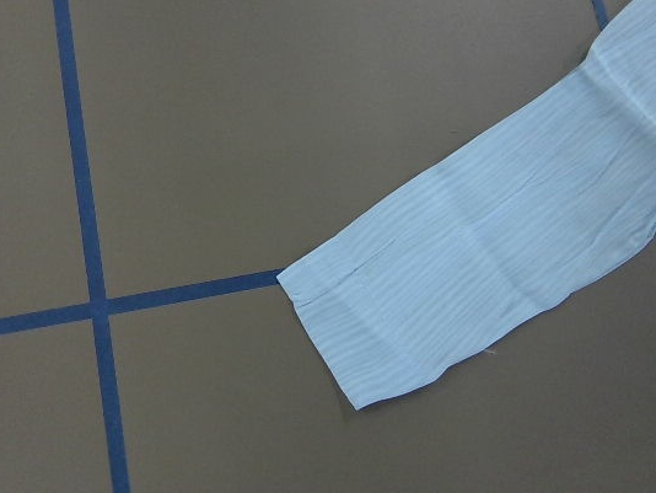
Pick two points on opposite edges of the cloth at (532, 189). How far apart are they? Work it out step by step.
True size ≈ 13.1 cm
Edge pixels: (487, 132), (600, 277)
Size in pixels = √((600 - 487)² + (277 - 132)²) = 184 px
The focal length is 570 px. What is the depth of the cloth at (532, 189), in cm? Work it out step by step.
Distance = focal length · true size / size in pixels = 570 · 13.1 / 184 = 40.6 cm
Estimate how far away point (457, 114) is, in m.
0.417
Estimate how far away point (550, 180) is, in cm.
41.6
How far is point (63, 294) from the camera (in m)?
0.359
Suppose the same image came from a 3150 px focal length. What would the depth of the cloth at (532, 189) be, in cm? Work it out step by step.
Distance = focal length · true size / size in pixels = 3150 · 13.1 / 184 = 224.3 cm
